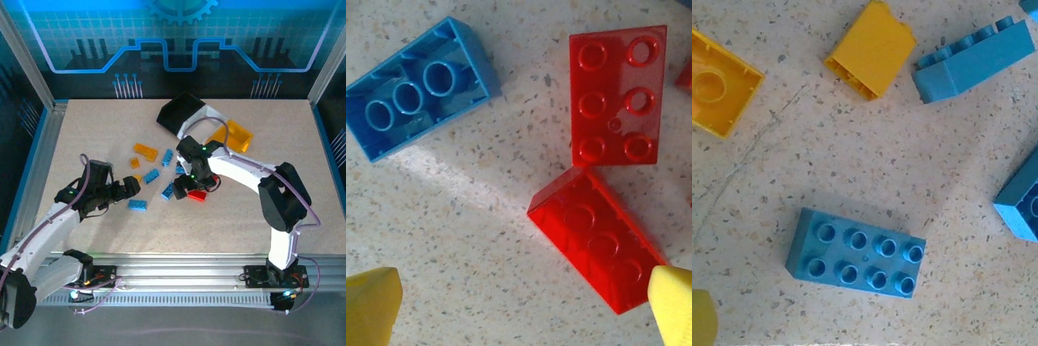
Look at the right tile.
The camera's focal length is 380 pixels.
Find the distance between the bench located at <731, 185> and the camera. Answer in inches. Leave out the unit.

7

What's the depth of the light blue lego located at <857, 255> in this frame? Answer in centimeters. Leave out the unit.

18

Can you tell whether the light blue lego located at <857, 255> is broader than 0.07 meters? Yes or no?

no

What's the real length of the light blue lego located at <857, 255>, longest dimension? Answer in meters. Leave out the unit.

0.07

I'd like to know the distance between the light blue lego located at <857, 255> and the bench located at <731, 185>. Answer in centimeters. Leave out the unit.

7

